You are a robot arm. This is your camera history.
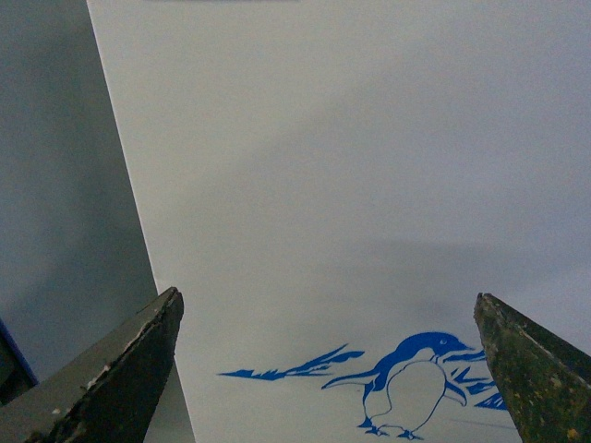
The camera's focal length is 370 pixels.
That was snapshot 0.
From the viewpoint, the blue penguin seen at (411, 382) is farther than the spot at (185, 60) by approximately 8 centimeters.
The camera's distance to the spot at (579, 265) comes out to 19 centimeters.
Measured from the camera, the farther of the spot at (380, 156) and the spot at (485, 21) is the spot at (380, 156).
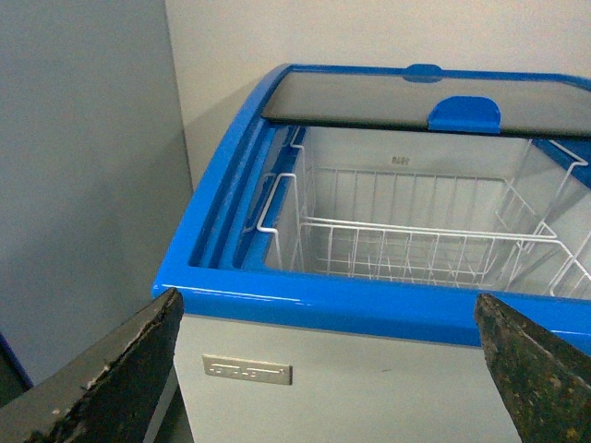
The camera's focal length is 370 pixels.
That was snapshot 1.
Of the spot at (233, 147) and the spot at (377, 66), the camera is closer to the spot at (233, 147).
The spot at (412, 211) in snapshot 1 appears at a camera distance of 78 centimeters.
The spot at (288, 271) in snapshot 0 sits 22 centimeters from the camera.
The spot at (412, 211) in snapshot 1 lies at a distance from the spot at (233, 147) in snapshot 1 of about 51 centimeters.
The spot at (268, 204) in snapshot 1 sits 40 centimeters from the camera.
